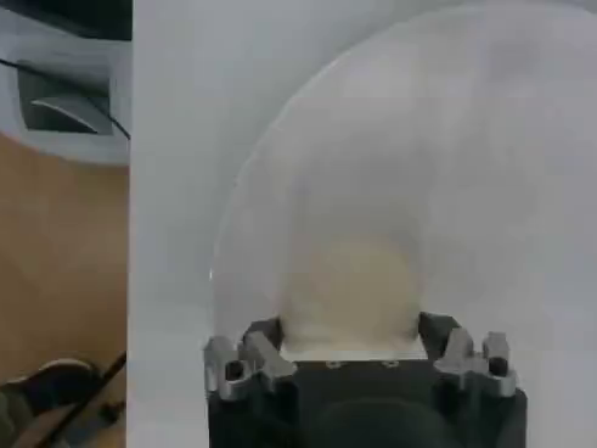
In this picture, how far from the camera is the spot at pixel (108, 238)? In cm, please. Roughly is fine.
104
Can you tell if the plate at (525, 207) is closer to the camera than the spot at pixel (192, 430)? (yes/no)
yes
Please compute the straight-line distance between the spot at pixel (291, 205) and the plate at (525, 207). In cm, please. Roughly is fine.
13
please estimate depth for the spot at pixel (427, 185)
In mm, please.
215
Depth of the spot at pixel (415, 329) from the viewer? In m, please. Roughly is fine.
0.20
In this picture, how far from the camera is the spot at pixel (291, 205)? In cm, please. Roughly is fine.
22
